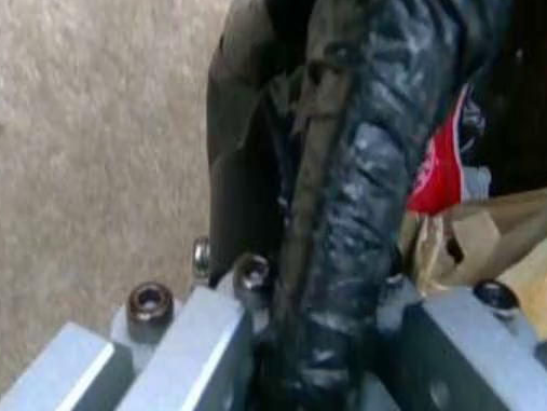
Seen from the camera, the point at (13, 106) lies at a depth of 313 mm.
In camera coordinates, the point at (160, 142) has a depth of 371 mm.
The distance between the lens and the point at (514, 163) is 266 mm.
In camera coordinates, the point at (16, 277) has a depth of 299 mm.
